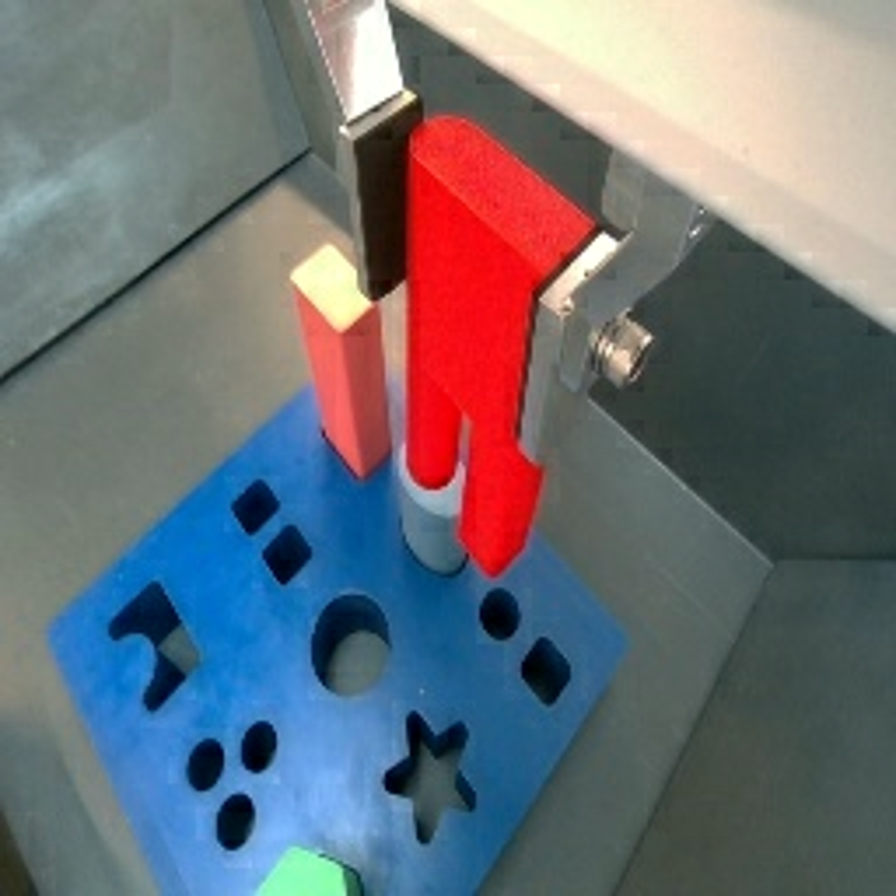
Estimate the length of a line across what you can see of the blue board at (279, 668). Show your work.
Physical span ≈ 24.3 cm
Opposite edges: (117, 565), (518, 821)
Span in the image = √((518 − 117)² + (821 − 565)²) = 476 px
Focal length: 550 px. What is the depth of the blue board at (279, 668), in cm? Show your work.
Depth = focal length × physical span / span in the image = 550 × 24.3 / 476 = 28.1 cm
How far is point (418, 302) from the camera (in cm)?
15.0
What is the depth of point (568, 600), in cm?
30.6
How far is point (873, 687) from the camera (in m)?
0.276
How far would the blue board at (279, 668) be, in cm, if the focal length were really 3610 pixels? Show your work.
Depth = focal length × physical span / span in the image = 3610 × 24.3 / 476 = 184.3 cm
